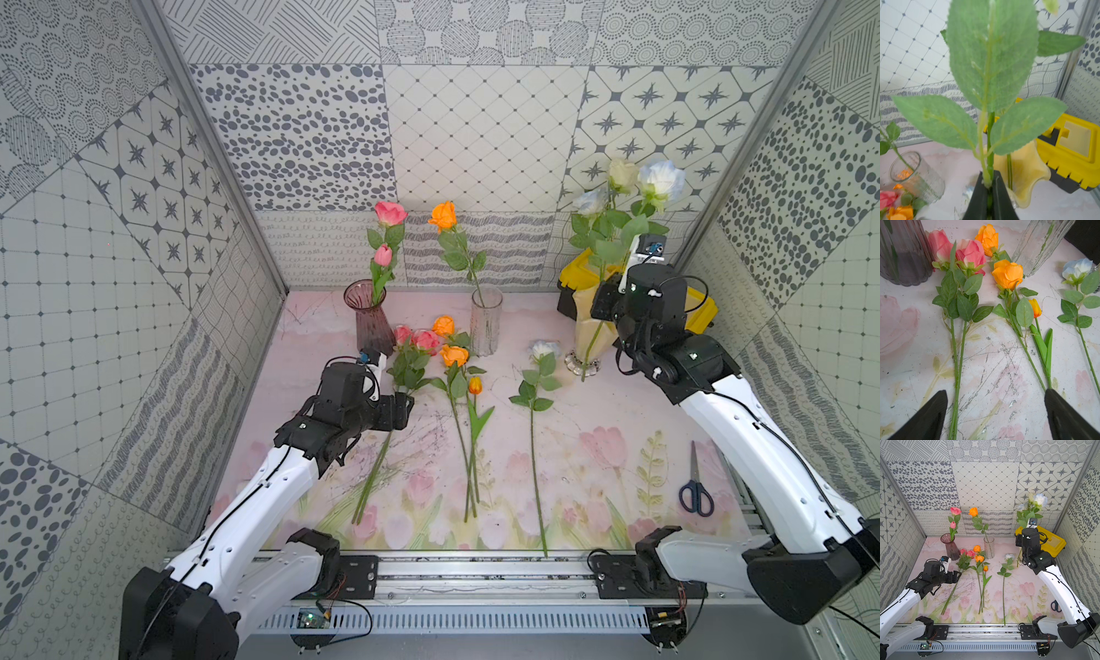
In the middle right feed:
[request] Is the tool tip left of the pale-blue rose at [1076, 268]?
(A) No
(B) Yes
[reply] B
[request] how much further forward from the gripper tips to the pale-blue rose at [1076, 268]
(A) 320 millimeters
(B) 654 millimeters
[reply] A
